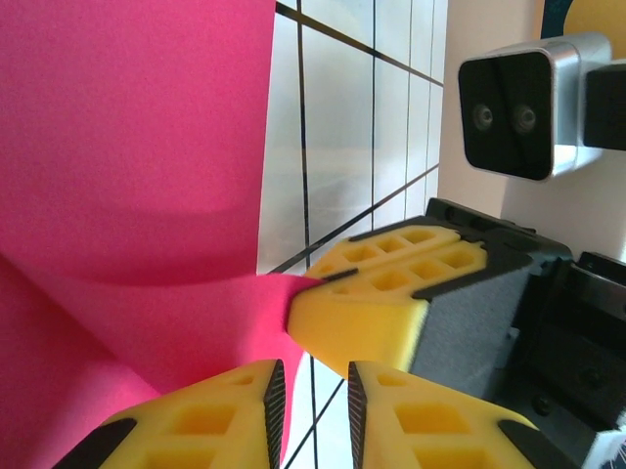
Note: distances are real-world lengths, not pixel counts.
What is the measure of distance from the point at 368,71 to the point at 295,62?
9.3cm

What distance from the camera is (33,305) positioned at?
7.6 centimetres

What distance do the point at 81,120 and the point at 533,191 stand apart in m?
0.143

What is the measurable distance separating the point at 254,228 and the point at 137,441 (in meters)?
0.091

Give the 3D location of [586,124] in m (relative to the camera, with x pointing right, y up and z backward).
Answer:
(0.080, 0.033, -0.112)

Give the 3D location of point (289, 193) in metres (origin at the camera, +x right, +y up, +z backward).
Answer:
(-0.009, 0.018, -0.162)

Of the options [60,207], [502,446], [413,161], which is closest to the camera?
[502,446]

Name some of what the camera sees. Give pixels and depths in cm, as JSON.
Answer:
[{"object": "paper", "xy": [136, 147], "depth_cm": 9.3}]

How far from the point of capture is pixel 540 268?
0.385 feet

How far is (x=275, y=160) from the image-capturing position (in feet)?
0.493

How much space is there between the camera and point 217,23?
4.48 inches

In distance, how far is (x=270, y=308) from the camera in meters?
0.125

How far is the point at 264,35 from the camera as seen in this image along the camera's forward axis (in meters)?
0.136

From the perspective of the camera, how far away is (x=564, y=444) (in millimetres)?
116

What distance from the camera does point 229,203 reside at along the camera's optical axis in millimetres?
127

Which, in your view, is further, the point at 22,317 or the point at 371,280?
the point at 371,280

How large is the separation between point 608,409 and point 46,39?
166mm

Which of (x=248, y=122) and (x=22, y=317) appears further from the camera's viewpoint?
(x=248, y=122)
